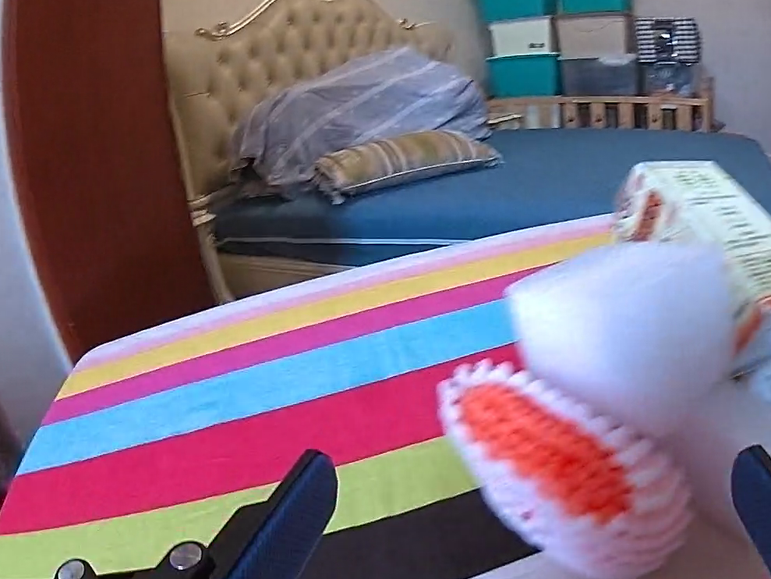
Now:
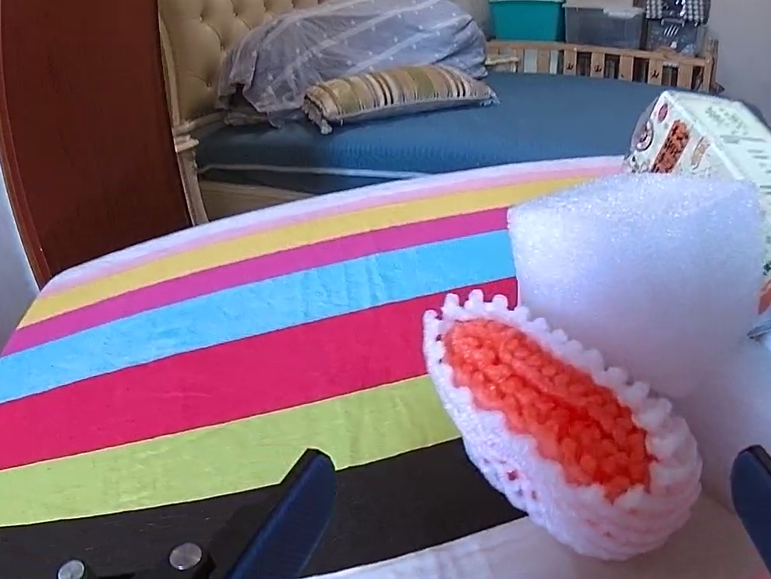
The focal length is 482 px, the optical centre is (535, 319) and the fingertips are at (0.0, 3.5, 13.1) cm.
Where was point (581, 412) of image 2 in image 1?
[572, 455]
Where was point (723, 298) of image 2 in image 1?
[694, 351]
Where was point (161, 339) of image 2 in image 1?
[200, 411]
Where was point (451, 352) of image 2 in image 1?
[465, 413]
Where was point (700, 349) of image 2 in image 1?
[677, 395]
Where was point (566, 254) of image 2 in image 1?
[556, 325]
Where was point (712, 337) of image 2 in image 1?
[686, 385]
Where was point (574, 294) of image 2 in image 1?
[565, 358]
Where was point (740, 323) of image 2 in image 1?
[714, 370]
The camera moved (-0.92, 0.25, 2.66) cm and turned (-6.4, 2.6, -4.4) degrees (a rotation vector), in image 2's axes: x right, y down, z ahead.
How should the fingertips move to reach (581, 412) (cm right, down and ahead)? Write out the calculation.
Same point in image 1: (572, 455)
Lens distortion: small
With the camera's turn undone = (572, 455) rotated by (6.4, -2.6, 4.4) degrees = (541, 400)
Parallax in x = 541 − 581 = -40 px
Pixels from centre = 541 − 535 = 6 px
Depth = (focal length × move right − pixels from centre × move ahead) ÷ parallax = (482 × (-0.92) − 6 × 2.66) ÷ (-40) = (-443.44 − 15.96) ÷ (-40) = -459.4 ÷ (-40) = 11.5 cm
Right of the camera = (x − centre x) × depth ÷ focal length = (581 − 535) × 11.5 ÷ 482 = 1.1 cm
Down from the camera = (y − centre y) × depth ÷ focal length = (412 − 319) × 11.5 ÷ 482 = 2.2 cm
Offset = (right, down, depth) − fingertips = (1.1, 2.2, 11.5) − (0.0, 3.5, 13.1) = (1.1, -1.3, -1.6) cm
If I closed now, would that point be between the fingertips? maybe
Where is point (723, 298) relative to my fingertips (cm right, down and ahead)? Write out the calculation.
Same point in image 1: (694, 351)
Lens distortion: small
With the camera's turn undone = (694, 351) rotated by (6.4, -2.6, 4.4) degrees = (669, 308)
Parallax in x = 669 − 723 = -54 px
Pixels from centre = 669 − 535 = 134 px
Depth = (focal length × move right − pixels from centre × move ahead) ÷ parallax = (482 × (-0.92) − 134 × 2.66) ÷ (-54) = (-443.44 − 356.44) ÷ (-54) = -799.88 ÷ (-54) = 14.8 cm
Right of the camera ≈ 6.1 cm
Down from the camera ≈ -0.7 cm
Offset = (right, down, depth) − fingertips = (6.1, -0.7, 14.8) − (0.0, 3.5, 13.1) = (6.1, -4.2, 1.7) cm
If I closed now, would that point be between the fingertips? no
